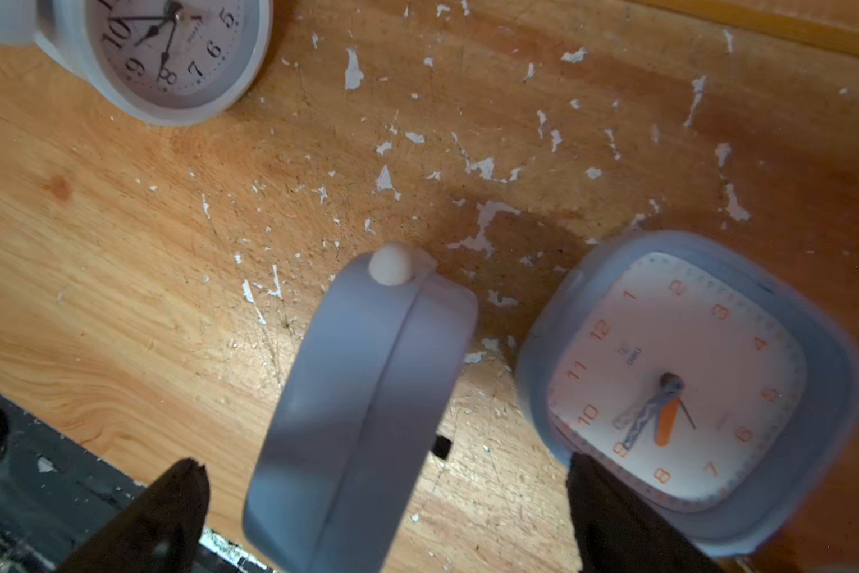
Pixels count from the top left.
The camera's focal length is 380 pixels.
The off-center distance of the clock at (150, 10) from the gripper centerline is 8.9 cm left.
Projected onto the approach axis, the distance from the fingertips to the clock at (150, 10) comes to 10.1 cm.
